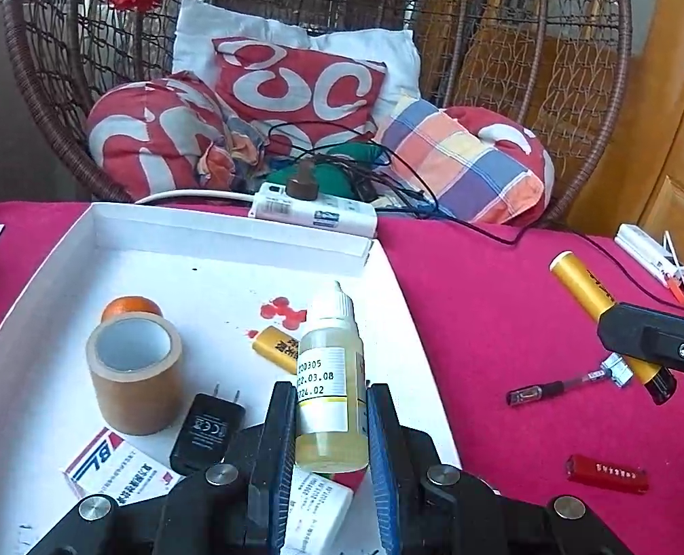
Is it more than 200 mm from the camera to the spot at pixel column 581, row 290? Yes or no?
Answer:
no
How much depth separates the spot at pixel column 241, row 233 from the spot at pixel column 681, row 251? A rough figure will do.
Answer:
254 mm
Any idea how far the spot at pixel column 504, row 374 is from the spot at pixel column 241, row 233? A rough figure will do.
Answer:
249 mm
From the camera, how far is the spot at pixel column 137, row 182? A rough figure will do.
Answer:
403 mm
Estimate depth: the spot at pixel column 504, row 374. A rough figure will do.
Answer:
318 mm
